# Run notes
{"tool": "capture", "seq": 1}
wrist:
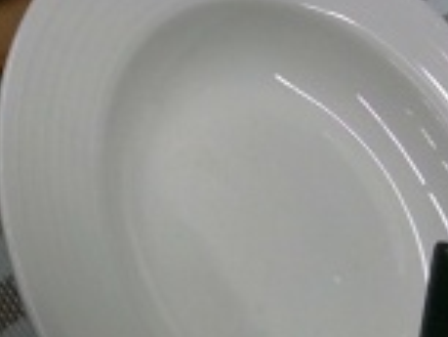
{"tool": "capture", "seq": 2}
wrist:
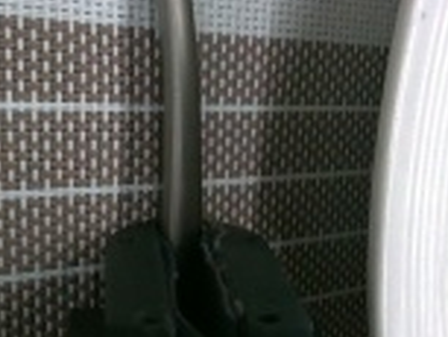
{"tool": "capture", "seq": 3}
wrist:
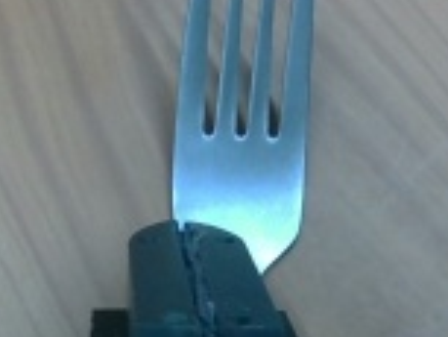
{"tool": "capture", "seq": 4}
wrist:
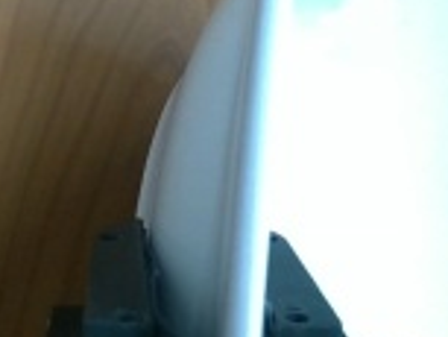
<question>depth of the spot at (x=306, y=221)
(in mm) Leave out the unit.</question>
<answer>182</answer>
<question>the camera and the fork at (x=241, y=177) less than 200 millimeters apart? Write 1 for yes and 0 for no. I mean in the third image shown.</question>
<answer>1</answer>
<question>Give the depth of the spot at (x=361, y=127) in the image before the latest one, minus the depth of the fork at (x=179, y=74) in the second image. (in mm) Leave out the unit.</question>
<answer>32</answer>
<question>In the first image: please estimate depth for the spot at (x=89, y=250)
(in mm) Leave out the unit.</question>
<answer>146</answer>
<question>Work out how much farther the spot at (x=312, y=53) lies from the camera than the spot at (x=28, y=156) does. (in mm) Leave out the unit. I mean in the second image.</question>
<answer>32</answer>
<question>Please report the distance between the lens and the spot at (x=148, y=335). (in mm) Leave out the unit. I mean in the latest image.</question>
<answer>77</answer>
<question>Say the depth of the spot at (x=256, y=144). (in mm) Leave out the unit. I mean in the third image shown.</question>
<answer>124</answer>
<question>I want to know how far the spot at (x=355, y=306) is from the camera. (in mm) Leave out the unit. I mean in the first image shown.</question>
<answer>213</answer>
